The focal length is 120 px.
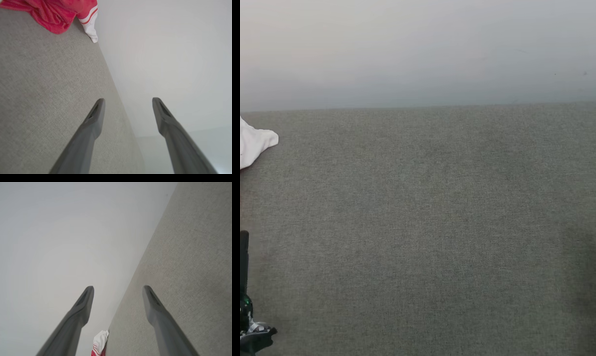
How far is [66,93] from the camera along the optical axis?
205 millimetres

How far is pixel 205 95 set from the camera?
0.593m

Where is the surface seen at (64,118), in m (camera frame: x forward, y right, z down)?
(0.192, -0.078, 0.047)

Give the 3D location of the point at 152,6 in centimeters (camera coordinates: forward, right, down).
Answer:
(41.3, 13.1, -29.4)

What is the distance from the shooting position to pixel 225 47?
1.479 feet

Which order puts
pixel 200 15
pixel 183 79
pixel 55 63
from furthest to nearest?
1. pixel 183 79
2. pixel 200 15
3. pixel 55 63

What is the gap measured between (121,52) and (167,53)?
0.661ft

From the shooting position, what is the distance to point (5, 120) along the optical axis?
13.0cm

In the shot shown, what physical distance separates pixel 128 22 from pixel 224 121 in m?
0.832

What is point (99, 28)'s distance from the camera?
48.1 centimetres

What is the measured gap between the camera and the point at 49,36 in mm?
201

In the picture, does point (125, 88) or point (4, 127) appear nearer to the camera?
point (4, 127)

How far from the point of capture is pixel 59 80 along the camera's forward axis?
0.198 meters

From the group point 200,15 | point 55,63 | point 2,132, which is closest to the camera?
point 2,132

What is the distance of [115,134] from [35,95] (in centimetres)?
23.9

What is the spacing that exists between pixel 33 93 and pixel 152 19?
45.3 cm

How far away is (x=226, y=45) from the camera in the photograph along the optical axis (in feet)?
1.468

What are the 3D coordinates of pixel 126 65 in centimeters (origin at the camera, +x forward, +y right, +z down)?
(55.5, 5.1, -10.1)

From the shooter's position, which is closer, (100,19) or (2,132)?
(2,132)

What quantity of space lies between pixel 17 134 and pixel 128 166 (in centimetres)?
34.2

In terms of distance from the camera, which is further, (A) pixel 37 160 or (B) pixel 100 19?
(B) pixel 100 19

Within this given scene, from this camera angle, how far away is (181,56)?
0.499 meters

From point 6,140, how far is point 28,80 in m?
0.067
